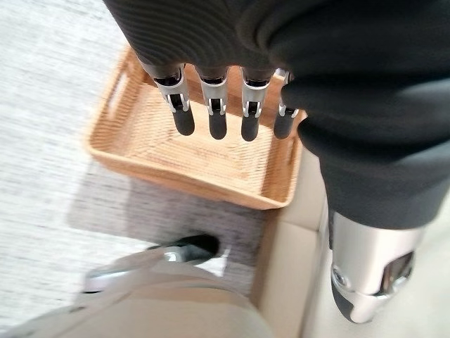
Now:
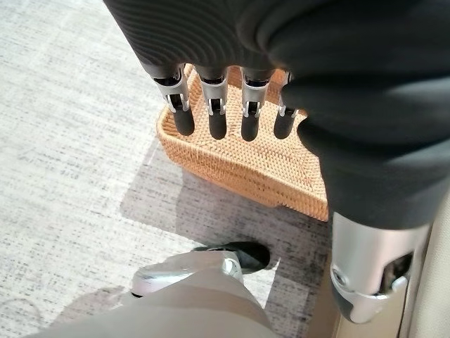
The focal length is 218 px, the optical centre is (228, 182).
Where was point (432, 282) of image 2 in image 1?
hidden
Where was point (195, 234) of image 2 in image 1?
[146, 235]
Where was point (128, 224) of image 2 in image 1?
[76, 233]
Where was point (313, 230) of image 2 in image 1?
[259, 217]
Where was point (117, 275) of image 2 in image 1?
[70, 284]
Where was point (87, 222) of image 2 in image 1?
[33, 236]
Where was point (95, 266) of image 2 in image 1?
[46, 278]
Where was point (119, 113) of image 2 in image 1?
[57, 124]
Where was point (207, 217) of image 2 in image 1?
[157, 217]
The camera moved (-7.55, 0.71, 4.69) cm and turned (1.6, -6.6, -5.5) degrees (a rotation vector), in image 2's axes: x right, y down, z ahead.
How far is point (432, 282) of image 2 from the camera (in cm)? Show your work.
Same point in image 1: hidden, so can't triangulate
Depth by eye ≈ 30.8 cm
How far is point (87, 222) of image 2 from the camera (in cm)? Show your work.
Same point in image 1: (33, 236)
Lens distortion: small
Corrected for the turn = (33, 236) rotated by (-1.6, 6.6, 5.5) degrees = (69, 221)
Parallax in x = 69 - 87 = -18 px
Pixels from centre = 69 - 228 = -159 px
Depth = (focal length · move right - pixels from centre · move ahead) / parallax = (218 · (-7.55) - (-159) · 4.69) / (-18) = (-1645.9 - (-745.71)) / (-18) = -900.19 / (-18) = 50.0 cm
